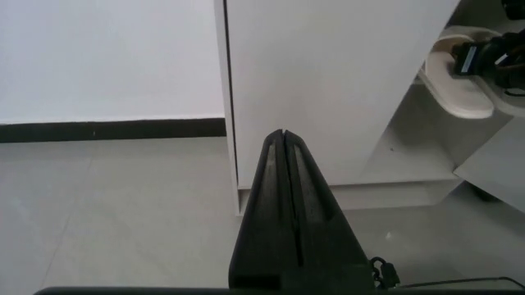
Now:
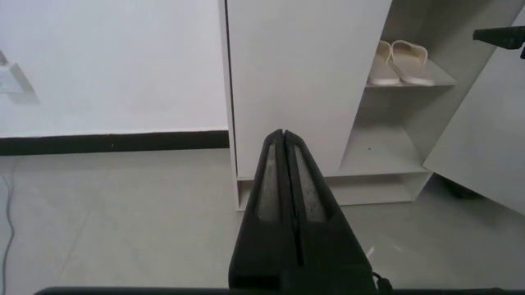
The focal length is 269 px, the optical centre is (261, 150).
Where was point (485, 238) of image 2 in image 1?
[516, 252]
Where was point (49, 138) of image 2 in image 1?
[18, 125]
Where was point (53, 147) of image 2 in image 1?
[25, 134]
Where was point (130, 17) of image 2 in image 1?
out of view
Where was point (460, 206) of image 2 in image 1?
[489, 212]
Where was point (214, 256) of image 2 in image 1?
[210, 270]
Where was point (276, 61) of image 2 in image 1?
[293, 54]
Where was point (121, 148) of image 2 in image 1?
[104, 137]
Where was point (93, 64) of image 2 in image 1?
[57, 39]
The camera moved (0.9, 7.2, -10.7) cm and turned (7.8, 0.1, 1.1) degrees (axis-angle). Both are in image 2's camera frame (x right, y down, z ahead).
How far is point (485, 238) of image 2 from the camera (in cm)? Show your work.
In image 1: (516, 252)
Lens distortion: small
Without the rotation = (516, 252) rotated by (-7.8, -0.1, -1.1) degrees = (534, 291)
Shift in y = 291 - 238 = 53 px
Pixels from centre = 291 - 150 = 141 px
Depth = (focal length · move down - pixels from centre · move ahead) / shift = (269 · 7.2 - 141 · (-10.7)) / 53 = (1936.8 - (-1508.7)) / 53 = 3445.5 / 53 = 65.0 cm
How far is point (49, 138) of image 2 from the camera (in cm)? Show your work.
In image 1: (18, 125)
Lens distortion: small
Without the rotation = (18, 125) rotated by (-7.8, -0.1, -1.1) degrees = (18, 166)
Shift in x = 18 - 49 = -31 px
Pixels from centre = 18 - 261 = -243 px
Depth = (focal length · move right - pixels from centre · move ahead) / shift = (269 · 0.9 - (-243) · (-10.7)) / (-31) = (242.1 - 2600.1) / (-31) = -2358 / (-31) = 76.1 cm
